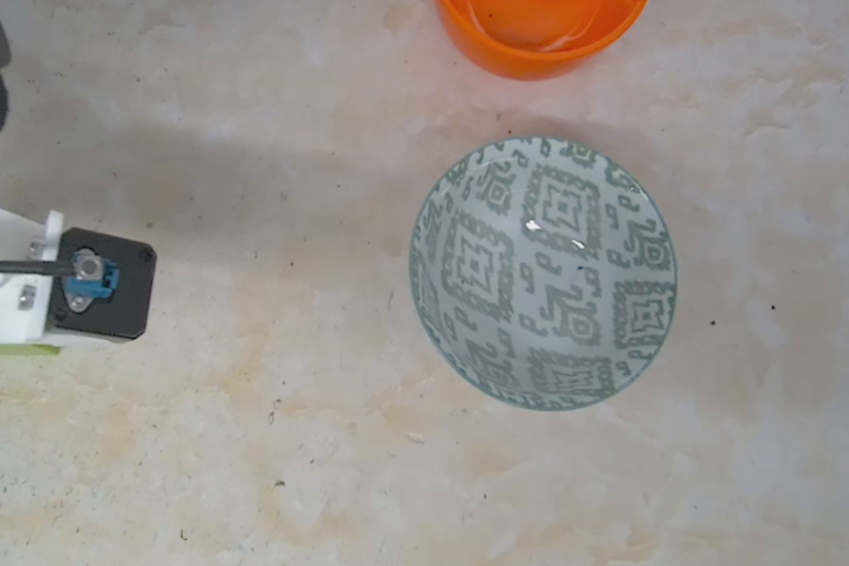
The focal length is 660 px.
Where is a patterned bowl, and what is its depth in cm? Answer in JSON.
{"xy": [541, 252], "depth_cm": 31.9}
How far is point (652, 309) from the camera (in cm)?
28.1
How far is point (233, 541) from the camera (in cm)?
31.0
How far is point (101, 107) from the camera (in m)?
0.361
